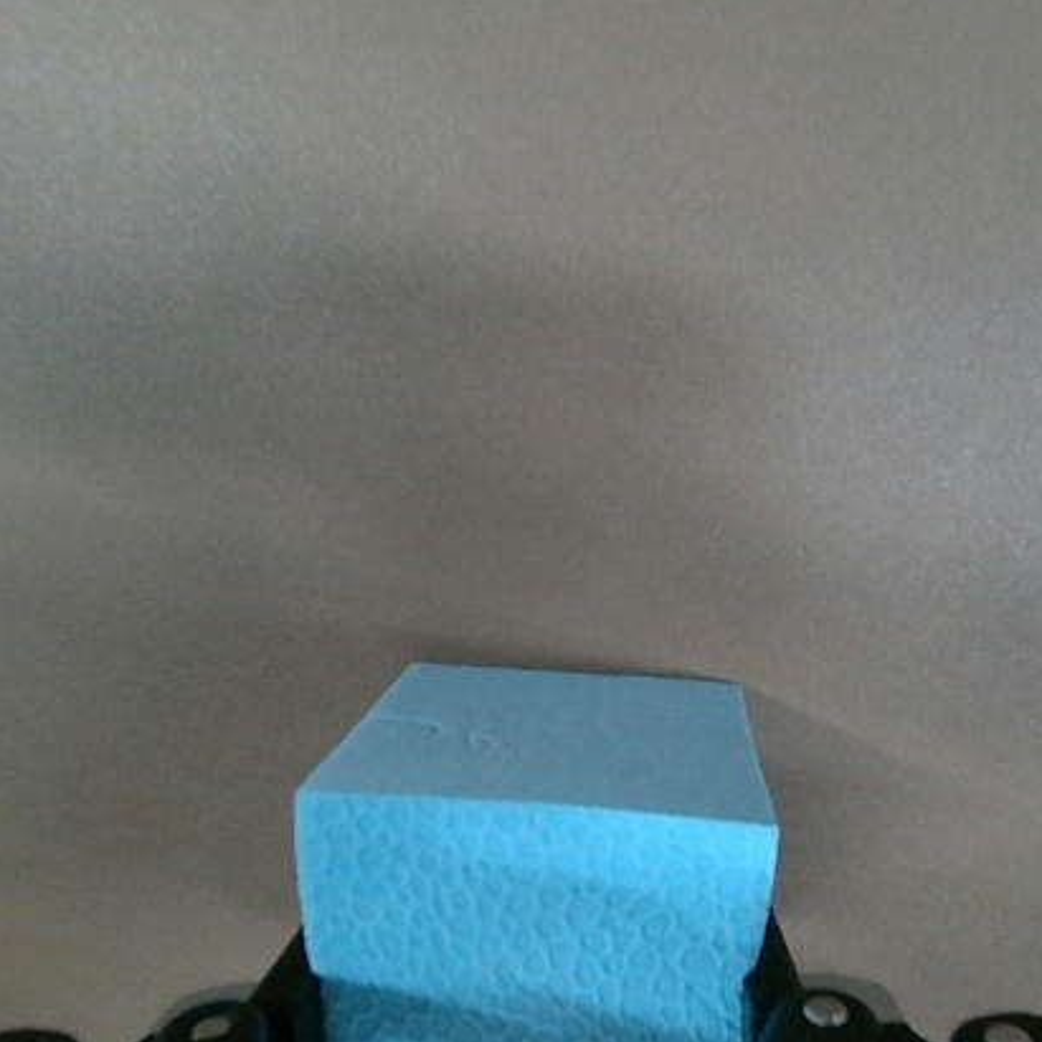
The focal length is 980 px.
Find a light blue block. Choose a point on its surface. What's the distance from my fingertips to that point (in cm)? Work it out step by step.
Where the fingertips would meet: at (544, 921), depth ≈ 16.4 cm
Light blue block: at (538, 850), depth ≈ 12.2 cm
Ahead = object depth - fingertip depth = 12.2 - 16.4 = -4.2 cm
Right of the fingertips ≈ 0.2 cm
Down from the fingertips ≈ -2.4 cm
Distance = sqrt(ahead^2 + right^2 + down^2) = sqrt((-4.2)^2 + 0.2^2 + (-2.4)^2) = 4.8 cm
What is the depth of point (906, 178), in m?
0.160
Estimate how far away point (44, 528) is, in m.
0.180
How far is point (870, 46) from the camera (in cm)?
15.7
